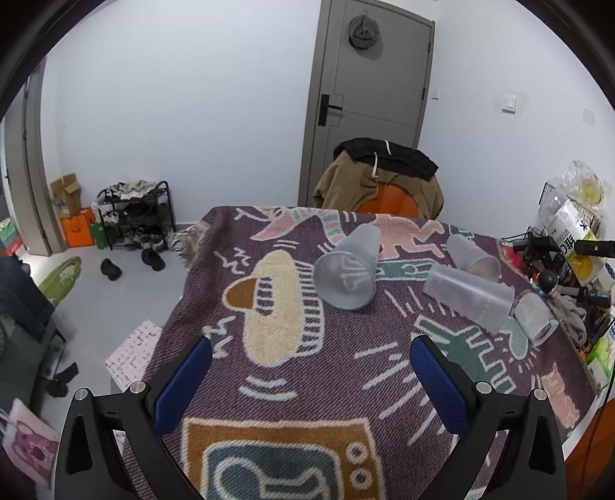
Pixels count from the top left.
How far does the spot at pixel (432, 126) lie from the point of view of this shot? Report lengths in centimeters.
about 132.8 cm

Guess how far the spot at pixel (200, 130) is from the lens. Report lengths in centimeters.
about 132.1 cm

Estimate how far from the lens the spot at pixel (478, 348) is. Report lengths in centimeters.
about 28.0 cm

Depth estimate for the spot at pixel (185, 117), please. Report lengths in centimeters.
about 123.5 cm

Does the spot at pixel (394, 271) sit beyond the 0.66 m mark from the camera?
no

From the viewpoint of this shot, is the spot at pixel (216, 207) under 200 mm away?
no

